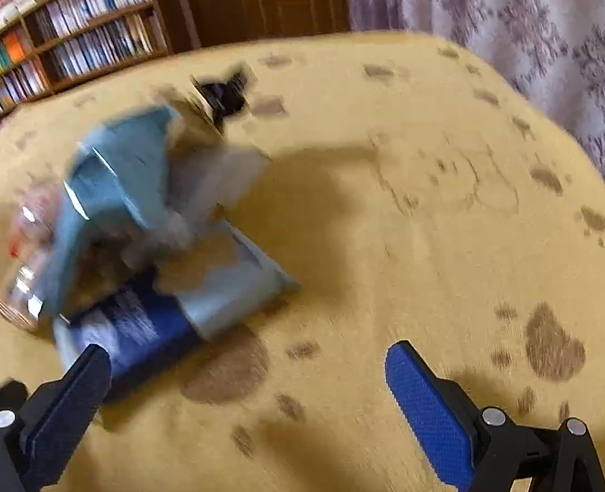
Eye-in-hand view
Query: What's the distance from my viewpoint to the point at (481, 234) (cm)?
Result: Approx. 18.4 centimeters
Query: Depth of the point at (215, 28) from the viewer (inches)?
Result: Approx. 56.7 inches
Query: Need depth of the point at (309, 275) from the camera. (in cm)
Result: Approx. 17.6 centimeters
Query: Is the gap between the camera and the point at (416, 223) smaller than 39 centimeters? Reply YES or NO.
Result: YES
